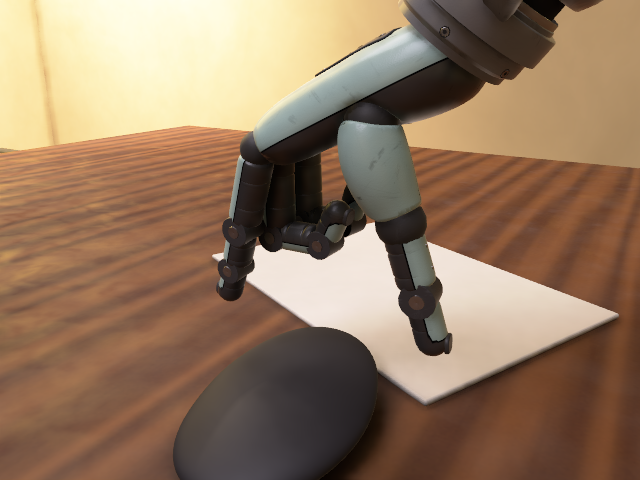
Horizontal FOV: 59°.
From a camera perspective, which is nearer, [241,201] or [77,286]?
[241,201]

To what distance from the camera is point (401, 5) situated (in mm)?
222

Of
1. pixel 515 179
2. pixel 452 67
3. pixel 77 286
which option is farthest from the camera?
pixel 515 179

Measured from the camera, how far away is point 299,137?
241 mm

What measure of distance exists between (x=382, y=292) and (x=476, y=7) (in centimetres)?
28.0

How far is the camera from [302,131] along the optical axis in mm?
240

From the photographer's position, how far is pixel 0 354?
0.357 m

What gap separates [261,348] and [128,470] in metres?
0.091

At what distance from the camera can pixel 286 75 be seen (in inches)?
88.49

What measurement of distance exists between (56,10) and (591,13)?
2430mm

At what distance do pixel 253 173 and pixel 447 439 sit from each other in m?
0.164

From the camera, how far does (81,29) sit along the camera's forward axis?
2.736 m

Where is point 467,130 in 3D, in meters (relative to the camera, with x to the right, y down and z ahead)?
(0.512, -0.380, 1.955)

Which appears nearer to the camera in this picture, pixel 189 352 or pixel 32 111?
pixel 189 352

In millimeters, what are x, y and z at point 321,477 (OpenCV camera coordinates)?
(1, 103, 244)

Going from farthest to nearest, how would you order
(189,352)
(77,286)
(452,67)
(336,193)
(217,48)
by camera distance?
(217,48) → (336,193) → (77,286) → (189,352) → (452,67)

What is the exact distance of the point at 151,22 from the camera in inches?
98.88

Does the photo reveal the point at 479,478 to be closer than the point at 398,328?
Yes

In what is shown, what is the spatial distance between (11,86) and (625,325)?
10.166 feet

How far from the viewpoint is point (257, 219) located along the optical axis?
0.279 m

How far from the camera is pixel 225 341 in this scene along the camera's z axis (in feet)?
1.235

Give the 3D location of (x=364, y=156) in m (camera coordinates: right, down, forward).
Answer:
(0.018, -0.033, 0.225)

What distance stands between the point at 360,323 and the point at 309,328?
2.50 inches
